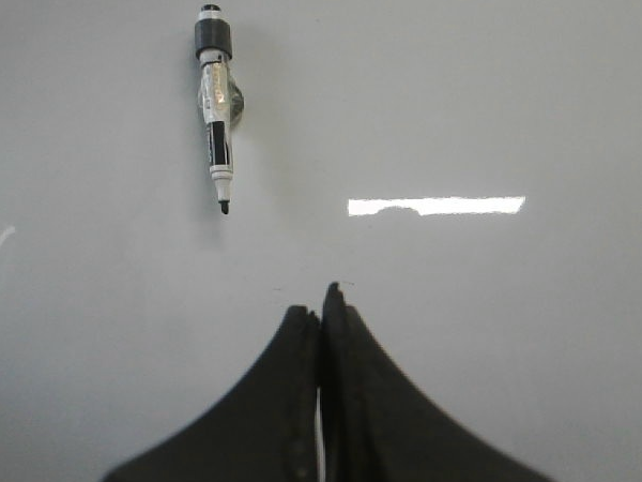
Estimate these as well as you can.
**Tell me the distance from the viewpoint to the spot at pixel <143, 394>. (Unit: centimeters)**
35.8 cm

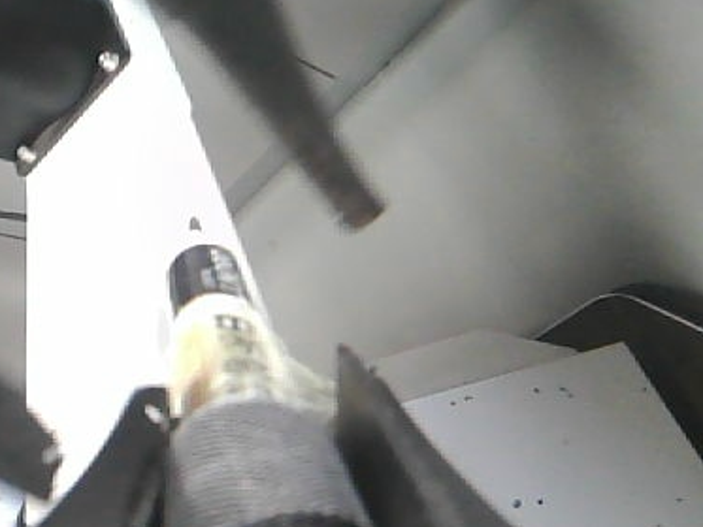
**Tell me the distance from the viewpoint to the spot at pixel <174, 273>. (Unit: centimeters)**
16.7 cm

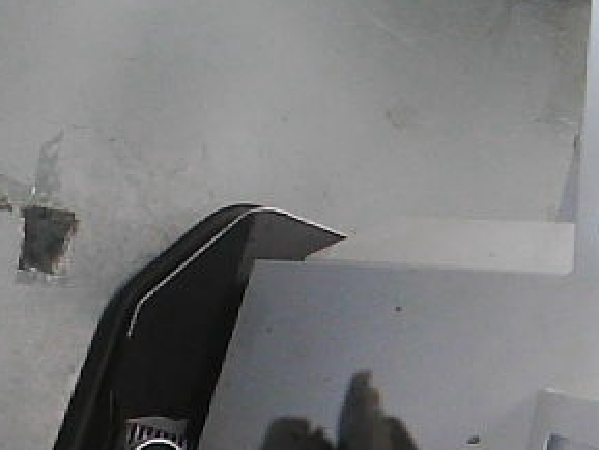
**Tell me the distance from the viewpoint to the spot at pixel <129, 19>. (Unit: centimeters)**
105.7 cm

